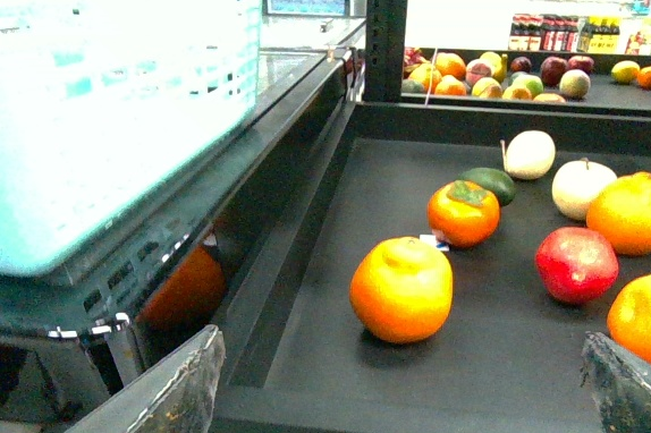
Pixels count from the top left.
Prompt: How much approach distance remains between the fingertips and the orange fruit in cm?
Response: It's 24.2 centimeters.

